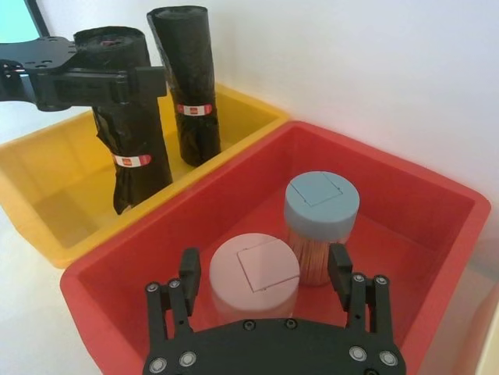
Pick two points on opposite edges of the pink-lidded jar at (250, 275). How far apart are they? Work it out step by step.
Real size ≈ 4.8 cm
Endpoints: (209, 275), (299, 275)
Size in the image = 299 − 209 = 90 px
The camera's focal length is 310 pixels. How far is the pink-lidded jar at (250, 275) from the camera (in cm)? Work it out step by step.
Depth = focal length × real size / size in the image = 310 × 4.8 / 90 = 16.5 cm
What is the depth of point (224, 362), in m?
0.10
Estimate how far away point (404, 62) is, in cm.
23.9
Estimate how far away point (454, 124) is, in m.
0.24
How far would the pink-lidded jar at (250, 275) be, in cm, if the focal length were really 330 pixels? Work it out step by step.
Depth = focal length × real size / size in the image = 330 × 4.8 / 90 = 17.6 cm
